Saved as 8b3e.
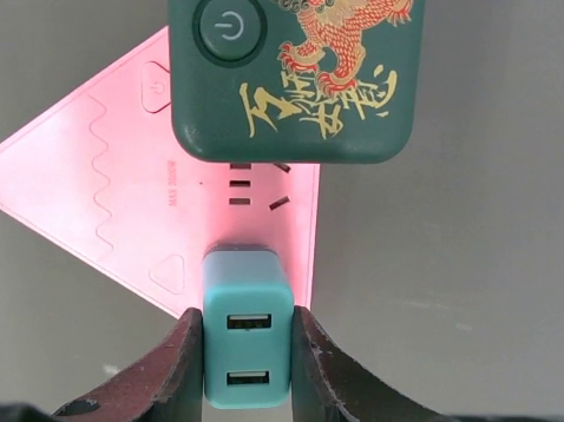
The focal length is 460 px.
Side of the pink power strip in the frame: left.
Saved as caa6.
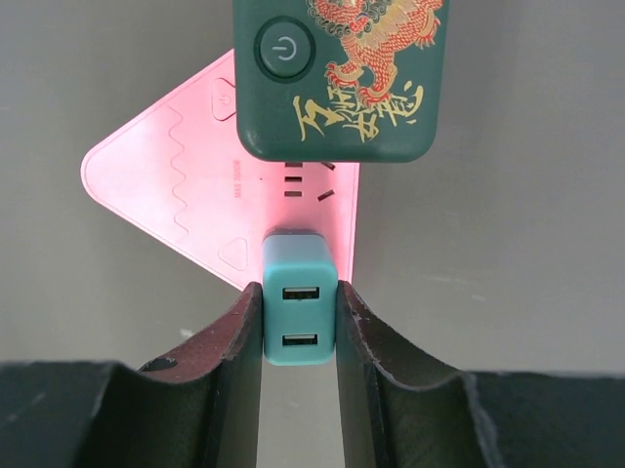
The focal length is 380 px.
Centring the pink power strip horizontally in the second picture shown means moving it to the right.
